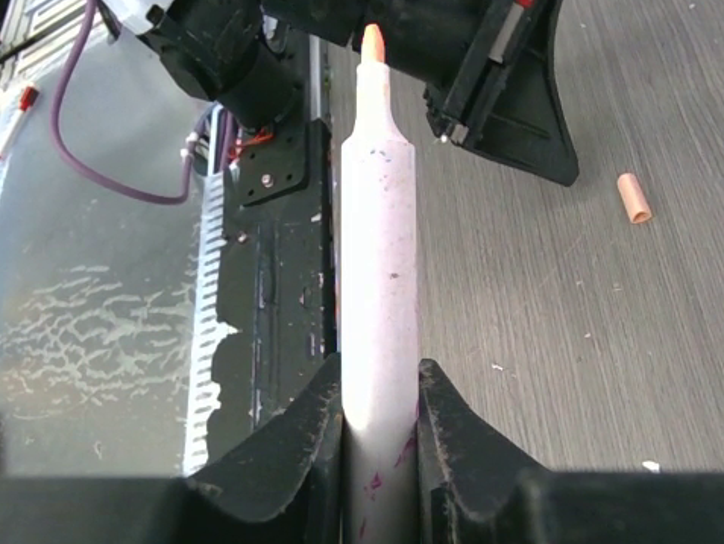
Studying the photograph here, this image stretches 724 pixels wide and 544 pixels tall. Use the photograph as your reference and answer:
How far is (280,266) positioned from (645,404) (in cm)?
29.5

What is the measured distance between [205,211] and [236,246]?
0.203 ft

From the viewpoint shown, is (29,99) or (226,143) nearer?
(226,143)

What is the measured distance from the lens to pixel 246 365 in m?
0.502

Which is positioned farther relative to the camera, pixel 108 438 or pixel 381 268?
pixel 108 438

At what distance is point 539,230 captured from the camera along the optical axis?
42.5 cm

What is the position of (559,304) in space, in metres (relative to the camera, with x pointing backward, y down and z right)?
(-0.397, 0.020, 0.121)

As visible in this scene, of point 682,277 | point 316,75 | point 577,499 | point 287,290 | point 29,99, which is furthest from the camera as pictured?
point 29,99

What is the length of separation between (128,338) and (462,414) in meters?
0.530

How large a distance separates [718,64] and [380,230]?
395 millimetres

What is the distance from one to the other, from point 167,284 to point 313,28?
314 millimetres

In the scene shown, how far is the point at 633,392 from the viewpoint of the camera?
353 millimetres

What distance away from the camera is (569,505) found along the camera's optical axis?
0.106 feet

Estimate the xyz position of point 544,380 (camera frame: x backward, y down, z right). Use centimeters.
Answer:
(-38.2, 6.4, 10.8)

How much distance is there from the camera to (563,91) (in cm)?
45.9

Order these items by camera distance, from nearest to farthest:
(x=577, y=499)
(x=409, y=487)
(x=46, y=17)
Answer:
(x=577, y=499) < (x=409, y=487) < (x=46, y=17)

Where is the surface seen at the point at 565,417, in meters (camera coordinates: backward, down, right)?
(-0.367, 0.083, 0.116)

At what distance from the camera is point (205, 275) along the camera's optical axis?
56.8 cm

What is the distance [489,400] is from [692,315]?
12.6 cm

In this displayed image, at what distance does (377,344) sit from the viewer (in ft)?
0.338

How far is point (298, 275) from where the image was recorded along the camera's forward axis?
0.516m

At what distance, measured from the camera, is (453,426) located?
0.100 metres
